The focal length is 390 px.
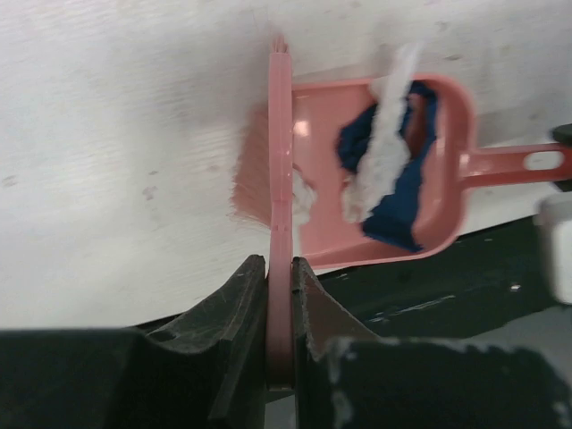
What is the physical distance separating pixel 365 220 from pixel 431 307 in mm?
143

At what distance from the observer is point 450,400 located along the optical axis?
0.030m

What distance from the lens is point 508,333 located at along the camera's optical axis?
43.0 cm

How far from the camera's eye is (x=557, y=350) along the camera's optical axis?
0.469 m

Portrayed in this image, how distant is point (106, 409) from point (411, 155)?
0.285m

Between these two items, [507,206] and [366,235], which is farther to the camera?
[507,206]

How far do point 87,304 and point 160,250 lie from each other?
0.239 ft

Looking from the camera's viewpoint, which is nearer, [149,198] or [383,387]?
[383,387]

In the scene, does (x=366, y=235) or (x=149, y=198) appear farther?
(x=366, y=235)

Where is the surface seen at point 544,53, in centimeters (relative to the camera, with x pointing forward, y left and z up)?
(28.8, -19.6, 12.2)

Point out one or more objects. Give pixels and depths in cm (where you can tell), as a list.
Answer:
- pink brush (277, 179)
- small white wad (302, 191): 28.9 cm
- pink dustpan (442, 153): 28.7 cm

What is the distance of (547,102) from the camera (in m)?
0.308

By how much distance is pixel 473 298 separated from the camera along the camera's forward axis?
1.281 ft

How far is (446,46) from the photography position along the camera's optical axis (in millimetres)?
269

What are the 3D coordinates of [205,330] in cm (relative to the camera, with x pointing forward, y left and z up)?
(7.7, 1.6, -2.3)

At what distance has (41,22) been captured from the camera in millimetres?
213

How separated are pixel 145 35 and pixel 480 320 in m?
0.406

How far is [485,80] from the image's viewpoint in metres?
0.287
